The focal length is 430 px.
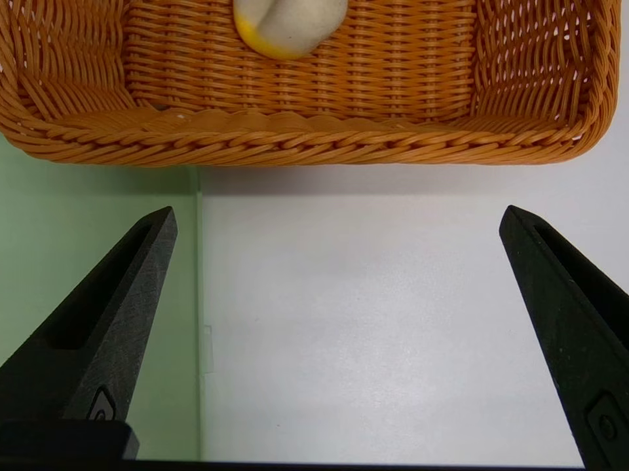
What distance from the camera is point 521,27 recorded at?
9.83 inches

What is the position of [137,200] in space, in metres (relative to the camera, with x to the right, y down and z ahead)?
(-0.115, -0.023, 0.270)

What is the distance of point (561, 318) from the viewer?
0.294ft

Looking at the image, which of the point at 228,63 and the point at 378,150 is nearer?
the point at 378,150

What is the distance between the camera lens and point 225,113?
0.257 metres

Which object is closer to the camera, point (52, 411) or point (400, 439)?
point (52, 411)

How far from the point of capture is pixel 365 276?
0.288 metres

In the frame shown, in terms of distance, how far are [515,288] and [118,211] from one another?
10.74 inches

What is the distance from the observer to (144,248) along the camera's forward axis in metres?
0.097

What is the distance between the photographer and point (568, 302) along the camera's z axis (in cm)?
8.7

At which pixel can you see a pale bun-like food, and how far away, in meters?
(291, 23), 0.235 meters

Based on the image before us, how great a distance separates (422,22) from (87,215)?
9.78 inches

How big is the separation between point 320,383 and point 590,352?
223 mm

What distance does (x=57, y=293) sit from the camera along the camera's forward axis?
0.264 m

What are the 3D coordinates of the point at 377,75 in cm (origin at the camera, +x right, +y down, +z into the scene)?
(4.0, -10.2, 27.2)

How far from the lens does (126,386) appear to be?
0.084 m

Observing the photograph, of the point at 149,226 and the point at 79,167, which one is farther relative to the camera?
the point at 79,167

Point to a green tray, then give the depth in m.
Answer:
[8, 275], 0.261 m

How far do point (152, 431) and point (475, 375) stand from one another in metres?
0.219
